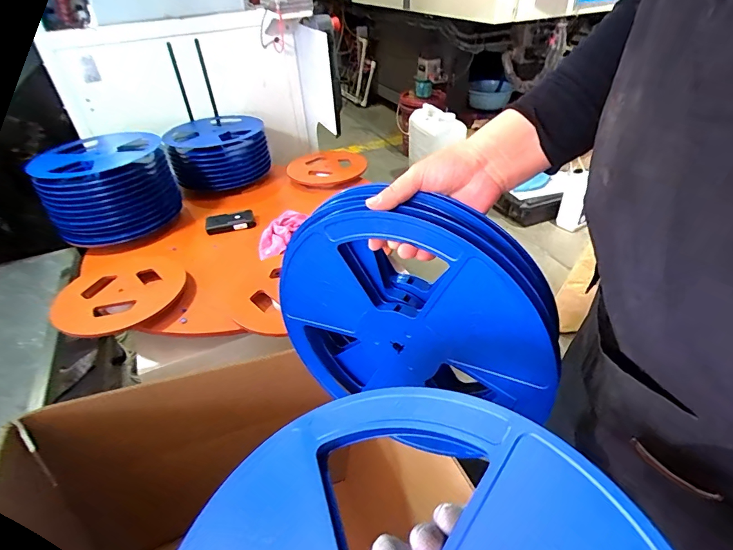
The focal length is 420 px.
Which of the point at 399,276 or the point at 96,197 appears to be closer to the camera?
the point at 399,276

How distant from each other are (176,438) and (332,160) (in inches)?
36.81

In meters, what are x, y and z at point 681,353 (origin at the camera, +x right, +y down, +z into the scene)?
(0.146, 0.037, 0.193)

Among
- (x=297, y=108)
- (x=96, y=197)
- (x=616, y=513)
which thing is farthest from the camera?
(x=297, y=108)

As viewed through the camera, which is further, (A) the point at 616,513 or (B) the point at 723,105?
(A) the point at 616,513

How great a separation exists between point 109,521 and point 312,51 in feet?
4.780

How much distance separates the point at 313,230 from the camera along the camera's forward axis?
0.448m

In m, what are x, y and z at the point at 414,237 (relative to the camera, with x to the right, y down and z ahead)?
(0.044, -0.034, 0.384)

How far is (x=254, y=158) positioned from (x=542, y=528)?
50.67 inches

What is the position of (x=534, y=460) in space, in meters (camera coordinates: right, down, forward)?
(0.101, 0.111, 0.250)

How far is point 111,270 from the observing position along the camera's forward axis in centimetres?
98.7

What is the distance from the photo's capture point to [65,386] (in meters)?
1.391

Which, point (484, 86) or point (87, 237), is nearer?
point (87, 237)

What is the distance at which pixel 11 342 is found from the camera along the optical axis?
0.913m

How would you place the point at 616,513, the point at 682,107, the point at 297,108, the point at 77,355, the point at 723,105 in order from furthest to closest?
1. the point at 297,108
2. the point at 77,355
3. the point at 616,513
4. the point at 682,107
5. the point at 723,105

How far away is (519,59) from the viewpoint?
2298 millimetres

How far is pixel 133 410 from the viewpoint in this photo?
0.657m

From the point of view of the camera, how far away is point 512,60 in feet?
7.627

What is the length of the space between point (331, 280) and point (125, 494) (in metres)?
0.613

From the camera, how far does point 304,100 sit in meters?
1.539

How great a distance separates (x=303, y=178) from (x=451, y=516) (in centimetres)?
122.9

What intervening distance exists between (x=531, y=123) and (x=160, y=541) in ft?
3.225

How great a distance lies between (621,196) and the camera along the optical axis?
0.227m
